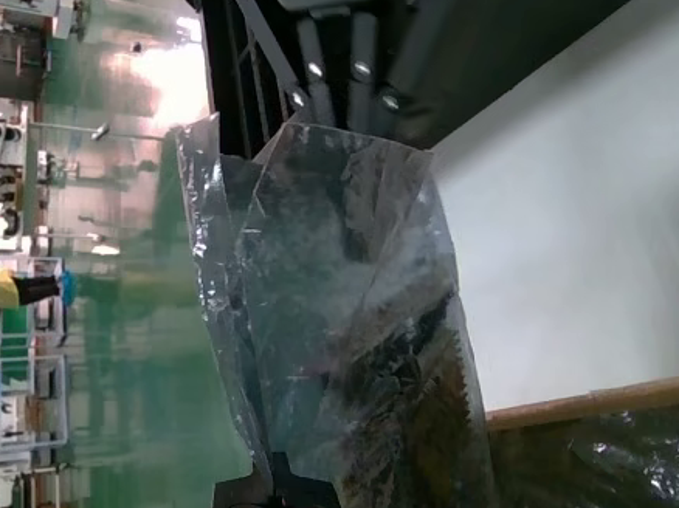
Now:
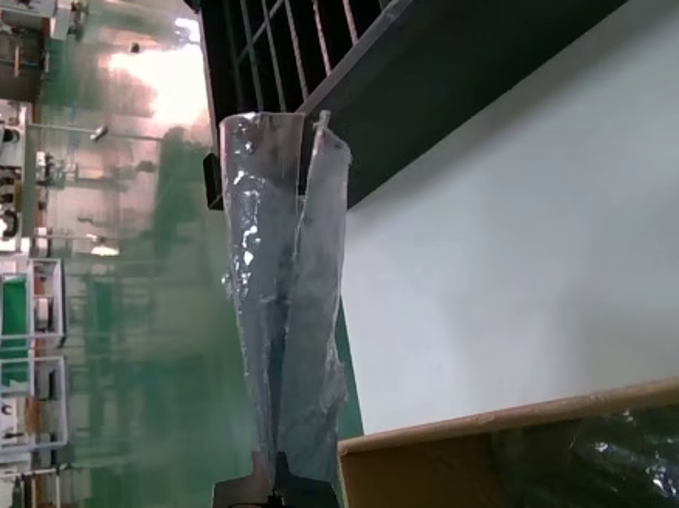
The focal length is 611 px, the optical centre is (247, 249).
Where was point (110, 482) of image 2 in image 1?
[110, 481]
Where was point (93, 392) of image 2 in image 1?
[93, 391]
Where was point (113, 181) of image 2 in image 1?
[115, 181]
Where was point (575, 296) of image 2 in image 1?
[575, 297]
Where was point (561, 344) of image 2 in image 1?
[561, 345]
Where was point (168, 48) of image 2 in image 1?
[169, 48]
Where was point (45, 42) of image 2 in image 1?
[47, 41]
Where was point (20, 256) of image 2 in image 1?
[21, 255]
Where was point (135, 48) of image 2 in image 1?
[137, 48]
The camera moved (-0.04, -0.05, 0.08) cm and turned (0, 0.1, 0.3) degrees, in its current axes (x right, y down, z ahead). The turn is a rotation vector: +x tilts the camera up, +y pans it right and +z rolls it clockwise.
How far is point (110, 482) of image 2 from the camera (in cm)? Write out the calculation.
Match in image 1: (110, 481)
Lens distortion: small
Corrected for the turn = (110, 481) rotated by (0, -0.1, -0.3) degrees = (110, 482)
Parallax in x = 110 - 110 = 0 px, too small to triangulate
Depth ≈ 477.6 cm
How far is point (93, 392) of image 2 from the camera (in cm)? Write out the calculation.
Match in image 1: (93, 391)
Lens distortion: small
Corrected for the turn = (93, 391) rotated by (0, -0.1, -0.3) degrees = (93, 392)
Parallax in x = 93 - 93 = 0 px, too small to triangulate
Depth ≈ 539.1 cm
